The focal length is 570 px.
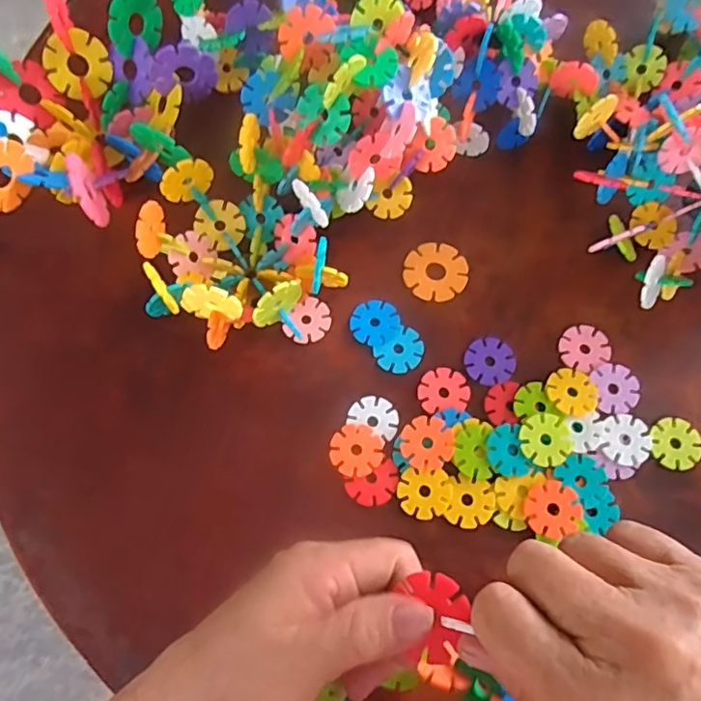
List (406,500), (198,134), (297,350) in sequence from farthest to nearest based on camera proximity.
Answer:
1. (198,134)
2. (297,350)
3. (406,500)

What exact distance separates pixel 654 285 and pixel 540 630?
0.242m

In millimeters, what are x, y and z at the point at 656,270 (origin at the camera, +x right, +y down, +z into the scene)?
(182, -47, 338)

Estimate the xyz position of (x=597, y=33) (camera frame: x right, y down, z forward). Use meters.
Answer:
(0.172, -0.221, 0.397)

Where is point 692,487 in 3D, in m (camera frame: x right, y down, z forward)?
(0.206, 0.082, 0.341)

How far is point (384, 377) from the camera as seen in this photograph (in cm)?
36.7

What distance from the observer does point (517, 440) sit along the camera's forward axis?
341 millimetres

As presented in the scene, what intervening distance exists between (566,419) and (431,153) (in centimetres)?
18.3

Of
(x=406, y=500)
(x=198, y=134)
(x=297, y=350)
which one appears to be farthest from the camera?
(x=198, y=134)

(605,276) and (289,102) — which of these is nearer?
(289,102)

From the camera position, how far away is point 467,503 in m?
0.337

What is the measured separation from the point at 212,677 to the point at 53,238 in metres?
0.313

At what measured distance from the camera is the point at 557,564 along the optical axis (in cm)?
19.0

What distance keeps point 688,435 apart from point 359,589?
24.3 centimetres

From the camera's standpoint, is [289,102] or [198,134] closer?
[289,102]

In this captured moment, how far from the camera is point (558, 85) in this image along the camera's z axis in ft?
1.302

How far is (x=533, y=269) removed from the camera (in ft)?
1.271

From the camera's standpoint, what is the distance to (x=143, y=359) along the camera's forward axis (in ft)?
1.203

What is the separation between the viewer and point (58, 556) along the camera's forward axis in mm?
328

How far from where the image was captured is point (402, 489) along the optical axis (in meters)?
0.339

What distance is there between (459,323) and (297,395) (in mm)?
116

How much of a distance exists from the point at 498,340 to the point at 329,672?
0.232m

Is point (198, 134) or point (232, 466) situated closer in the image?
point (232, 466)
